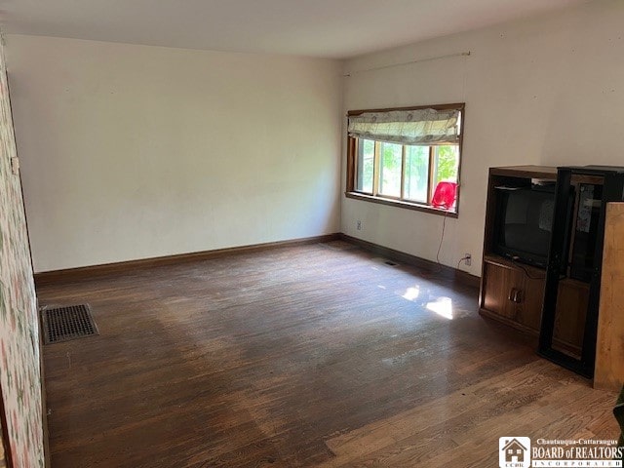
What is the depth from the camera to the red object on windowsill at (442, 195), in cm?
485.5
